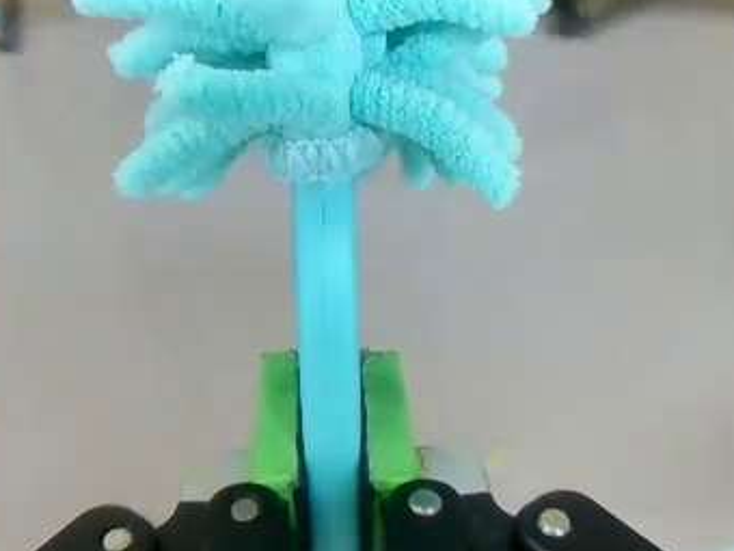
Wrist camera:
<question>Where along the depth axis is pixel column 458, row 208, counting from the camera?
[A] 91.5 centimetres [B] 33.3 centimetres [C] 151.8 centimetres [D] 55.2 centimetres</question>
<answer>[D] 55.2 centimetres</answer>
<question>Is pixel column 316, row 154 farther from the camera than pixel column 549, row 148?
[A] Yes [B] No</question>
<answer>[B] No</answer>
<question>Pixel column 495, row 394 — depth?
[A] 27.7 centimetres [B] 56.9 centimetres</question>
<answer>[B] 56.9 centimetres</answer>
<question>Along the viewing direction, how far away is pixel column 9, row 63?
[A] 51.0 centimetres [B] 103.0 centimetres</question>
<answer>[A] 51.0 centimetres</answer>
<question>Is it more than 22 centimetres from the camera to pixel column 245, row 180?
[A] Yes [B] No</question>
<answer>[A] Yes</answer>
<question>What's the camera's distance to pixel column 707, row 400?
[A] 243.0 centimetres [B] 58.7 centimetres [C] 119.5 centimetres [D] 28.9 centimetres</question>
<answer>[B] 58.7 centimetres</answer>
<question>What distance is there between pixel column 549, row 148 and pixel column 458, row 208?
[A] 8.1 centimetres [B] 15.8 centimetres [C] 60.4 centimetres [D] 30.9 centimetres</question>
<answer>[A] 8.1 centimetres</answer>
